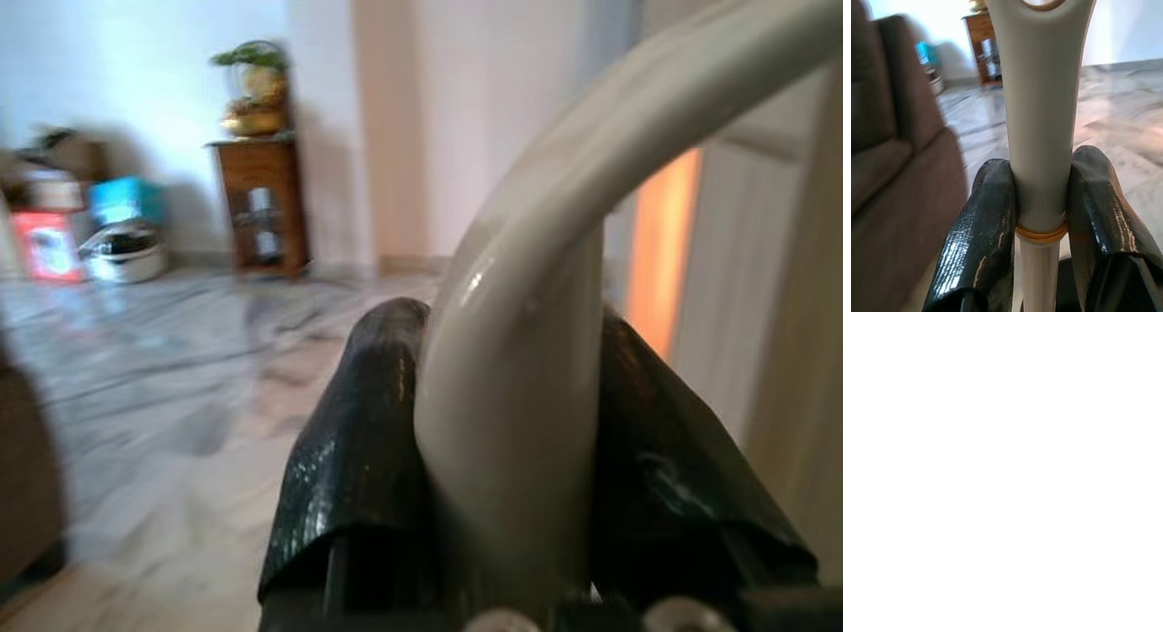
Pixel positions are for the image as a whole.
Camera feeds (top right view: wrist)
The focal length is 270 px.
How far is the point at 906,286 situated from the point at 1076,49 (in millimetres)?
962

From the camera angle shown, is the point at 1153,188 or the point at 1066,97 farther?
the point at 1153,188

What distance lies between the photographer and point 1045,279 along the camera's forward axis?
0.119 meters

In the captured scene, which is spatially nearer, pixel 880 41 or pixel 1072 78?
pixel 1072 78

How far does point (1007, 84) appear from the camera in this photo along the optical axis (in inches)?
2.77

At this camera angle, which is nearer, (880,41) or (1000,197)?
(1000,197)

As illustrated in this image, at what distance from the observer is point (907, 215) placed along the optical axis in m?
0.802

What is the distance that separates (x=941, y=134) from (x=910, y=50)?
0.284 metres

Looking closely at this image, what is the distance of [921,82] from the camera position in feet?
2.817

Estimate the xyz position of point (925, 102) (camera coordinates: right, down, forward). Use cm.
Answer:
(-26.5, -17.5, 87.6)

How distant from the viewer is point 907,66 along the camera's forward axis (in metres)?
0.818

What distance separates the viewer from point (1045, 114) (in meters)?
0.070

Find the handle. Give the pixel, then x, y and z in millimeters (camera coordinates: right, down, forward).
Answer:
(1041,130), at (10, -7, 73)

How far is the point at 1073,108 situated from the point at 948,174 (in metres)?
0.935

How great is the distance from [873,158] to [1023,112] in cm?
78.2

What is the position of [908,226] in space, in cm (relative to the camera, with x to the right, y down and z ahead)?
(-29.4, 21.2, 80.8)

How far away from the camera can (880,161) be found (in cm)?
75.6

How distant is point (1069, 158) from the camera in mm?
83
